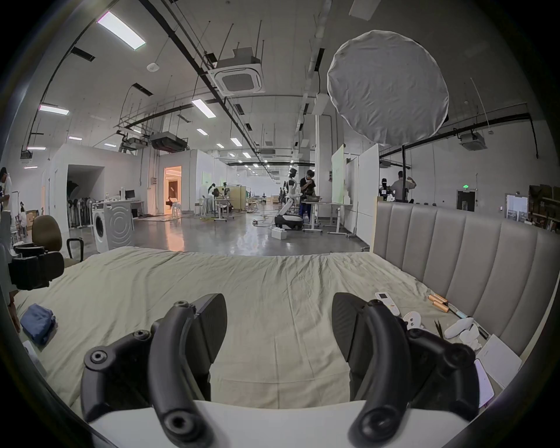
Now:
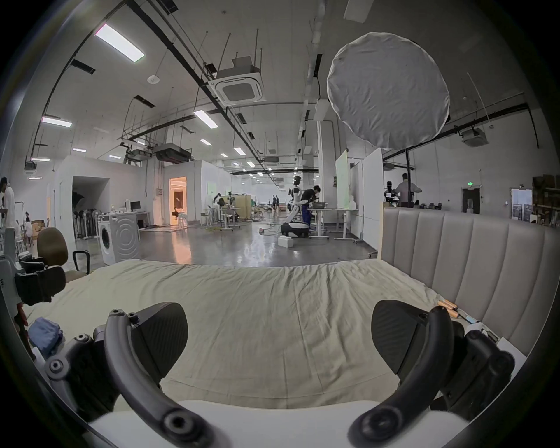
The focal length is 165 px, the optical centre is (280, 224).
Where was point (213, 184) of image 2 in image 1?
[208, 174]
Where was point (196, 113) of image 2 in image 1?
[194, 102]
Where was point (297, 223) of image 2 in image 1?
[291, 216]
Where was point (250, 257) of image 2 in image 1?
[243, 247]
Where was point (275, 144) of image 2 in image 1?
[272, 136]
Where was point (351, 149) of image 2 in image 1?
[348, 144]
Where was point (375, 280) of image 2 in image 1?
[366, 272]
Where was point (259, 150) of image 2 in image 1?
[256, 141]
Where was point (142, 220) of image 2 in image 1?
[136, 209]
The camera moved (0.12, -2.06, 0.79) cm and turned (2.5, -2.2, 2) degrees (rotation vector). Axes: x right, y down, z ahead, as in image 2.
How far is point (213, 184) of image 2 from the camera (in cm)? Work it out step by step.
In image 1: (208, 174)
Lens distortion: too large to triangulate
Depth by eye ≈ 722.8 cm
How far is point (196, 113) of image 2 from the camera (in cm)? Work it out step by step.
In image 1: (194, 102)
Lens distortion: too large to triangulate
Depth by eye ≈ 331.9 cm
